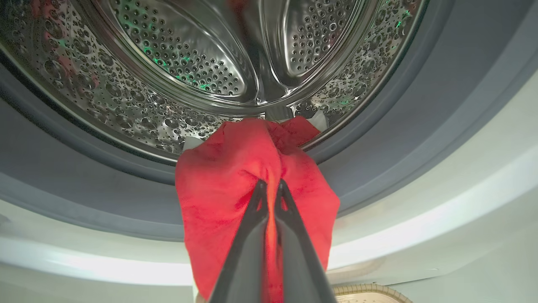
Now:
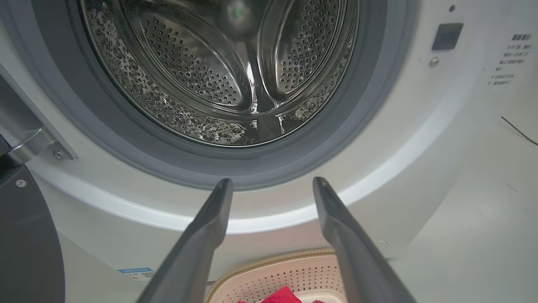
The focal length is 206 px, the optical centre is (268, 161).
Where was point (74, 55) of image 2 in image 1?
out of view
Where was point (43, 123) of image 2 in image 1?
out of view
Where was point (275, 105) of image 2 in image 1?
[287, 92]
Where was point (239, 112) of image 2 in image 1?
[243, 104]
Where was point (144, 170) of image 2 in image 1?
[103, 224]
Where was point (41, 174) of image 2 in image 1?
out of view
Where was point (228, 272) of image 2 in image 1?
out of view
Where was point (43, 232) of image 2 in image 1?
out of view
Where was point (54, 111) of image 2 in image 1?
out of view
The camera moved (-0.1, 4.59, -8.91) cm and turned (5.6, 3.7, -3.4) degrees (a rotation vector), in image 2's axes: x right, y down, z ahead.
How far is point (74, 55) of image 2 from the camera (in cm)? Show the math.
Same point in image 1: out of view, so can't triangulate
Estimated depth ≈ 17.5 cm
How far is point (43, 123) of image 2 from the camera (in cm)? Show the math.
Same point in image 1: out of view, so can't triangulate
Estimated depth ≈ 18.5 cm
